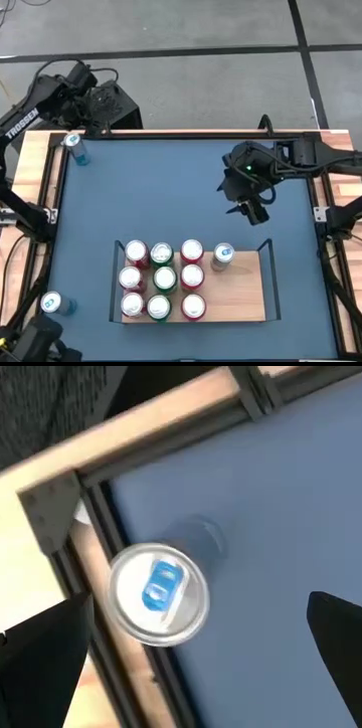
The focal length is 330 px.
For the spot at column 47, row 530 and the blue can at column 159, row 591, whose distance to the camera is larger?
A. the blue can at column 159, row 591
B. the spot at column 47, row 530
B

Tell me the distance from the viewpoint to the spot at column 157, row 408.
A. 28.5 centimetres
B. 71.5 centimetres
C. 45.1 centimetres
A

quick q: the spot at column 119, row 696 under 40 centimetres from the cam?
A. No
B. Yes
B

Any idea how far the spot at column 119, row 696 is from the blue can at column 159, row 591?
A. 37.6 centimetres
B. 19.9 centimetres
B

